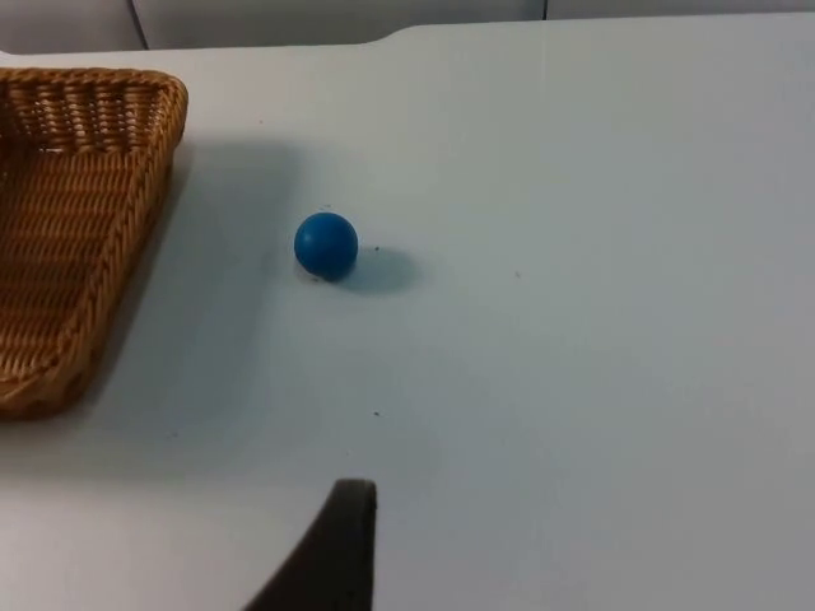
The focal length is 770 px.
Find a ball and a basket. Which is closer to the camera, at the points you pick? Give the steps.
Ball: pixel (327, 246), depth ≈ 50.0 cm
Basket: pixel (77, 217), depth ≈ 56.1 cm
Compare the depths: 50.0 < 56.1
Closer: ball
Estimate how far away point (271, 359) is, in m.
0.483
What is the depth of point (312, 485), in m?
0.424
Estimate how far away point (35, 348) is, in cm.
47.9
